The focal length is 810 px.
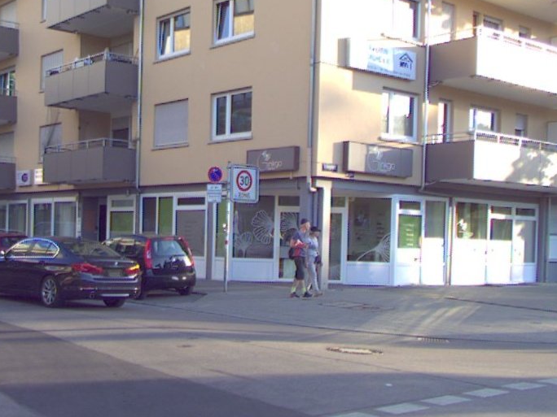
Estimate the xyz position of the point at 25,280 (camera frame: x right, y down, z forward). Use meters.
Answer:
(-5.42, 1.50, 16.76)

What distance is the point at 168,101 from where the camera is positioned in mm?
25875

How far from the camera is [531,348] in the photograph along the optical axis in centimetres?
1293

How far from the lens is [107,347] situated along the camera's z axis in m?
10.8

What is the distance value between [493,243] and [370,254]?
5.33m

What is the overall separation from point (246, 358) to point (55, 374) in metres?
2.43

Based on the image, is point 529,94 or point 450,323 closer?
point 450,323

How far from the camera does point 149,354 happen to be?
34.0ft

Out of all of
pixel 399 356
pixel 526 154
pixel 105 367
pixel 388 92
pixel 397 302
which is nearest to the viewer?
pixel 105 367

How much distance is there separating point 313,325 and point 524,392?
6.66 m

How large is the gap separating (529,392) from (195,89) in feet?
58.2

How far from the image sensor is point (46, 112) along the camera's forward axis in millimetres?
31140

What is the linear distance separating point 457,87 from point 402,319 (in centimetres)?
1135

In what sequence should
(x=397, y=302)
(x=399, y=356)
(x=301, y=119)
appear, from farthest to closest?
(x=301, y=119) > (x=397, y=302) > (x=399, y=356)

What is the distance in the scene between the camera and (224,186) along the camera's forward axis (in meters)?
24.1

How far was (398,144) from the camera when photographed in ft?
76.4

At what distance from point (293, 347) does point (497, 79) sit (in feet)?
54.5

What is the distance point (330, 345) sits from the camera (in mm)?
11621

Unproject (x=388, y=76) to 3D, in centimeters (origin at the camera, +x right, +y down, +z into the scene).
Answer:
(289, -345, 2322)

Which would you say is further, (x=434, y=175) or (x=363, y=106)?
(x=434, y=175)

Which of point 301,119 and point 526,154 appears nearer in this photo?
point 301,119

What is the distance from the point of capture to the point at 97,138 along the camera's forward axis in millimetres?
30016

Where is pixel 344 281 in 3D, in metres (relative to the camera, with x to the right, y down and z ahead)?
(1.76, 1.96, 23.07)
